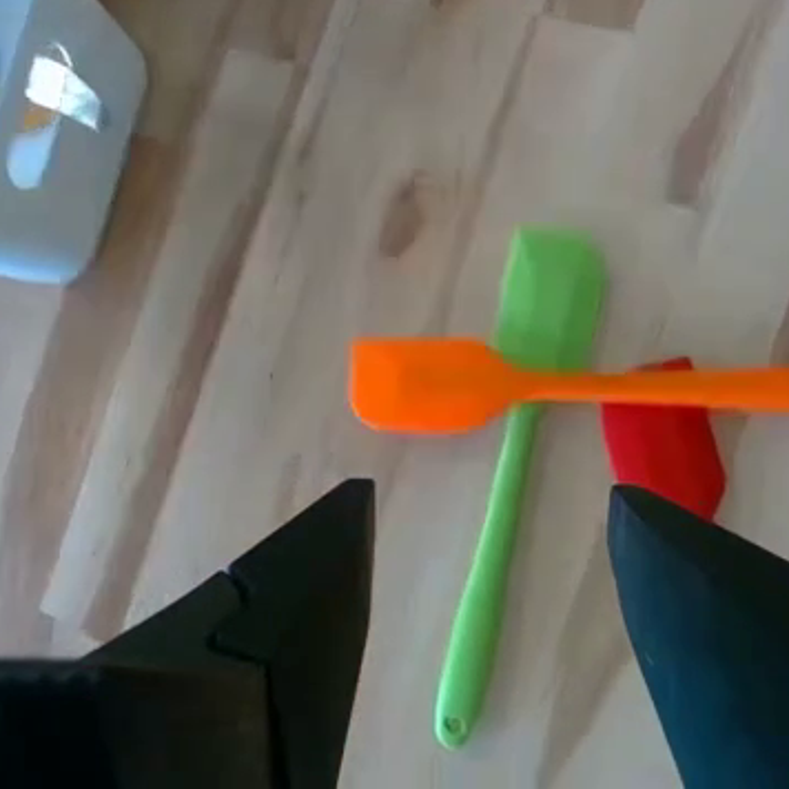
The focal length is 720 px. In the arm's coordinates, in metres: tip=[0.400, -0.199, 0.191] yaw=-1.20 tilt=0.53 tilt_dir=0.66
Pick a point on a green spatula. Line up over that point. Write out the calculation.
Green spatula: pixel (510, 470)
Spot straight below the gripper: (522, 513)
Error right in the picture ≈ -0.003 m
Error up in the picture ≈ 0.016 m
Picture right, in the arm's axes = (cos(yaw), sin(yaw)) = (cos(-1.20), sin(-1.20)) = (0.362, -0.932)
Picture up, in the arm's axes = (-sin(yaw), cos(yaw)) = (0.932, 0.362)
Move = error right * picture right + error up * picture up = -0.003 * (0.362, -0.932) + 0.016 * (0.932, 0.362) = (0.014, 0.009) m
Goal = tip + move = (0.400, -0.199) + (0.014, 0.009) = (0.414, -0.190) m
Distance to move = sqrt(0.014^2 + 0.009^2) = 0.017 m
Already lined up (within 0.02 m)? 0.017 < 0.02, so yes
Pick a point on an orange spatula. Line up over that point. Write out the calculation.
Orange spatula: pixel (617, 388)
Spot straight below the gripper: (522, 513)
Error right in the picture ≈ 0.037 m
Error up in the picture ≈ 0.045 m
Picture right, in the arm's axes = (cos(yaw), sin(yaw)) = (cos(-1.20), sin(-1.20)) = (0.362, -0.932)
Picture up, in the arm's axes = (-sin(yaw), cos(yaw)) = (0.932, 0.362)
Move = error right * picture right + error up * picture up = 0.037 * (0.362, -0.932) + 0.045 * (0.932, 0.362) = (0.055, -0.018) m
Goal = tip + move = (0.400, -0.199) + (0.055, -0.018) = (0.455, -0.217) m
Distance to move = sqrt(0.055^2 + (-0.018)^2) = 0.058 m
Already lined up (within 0.02 m)? 0.058 >= 0.02, so no
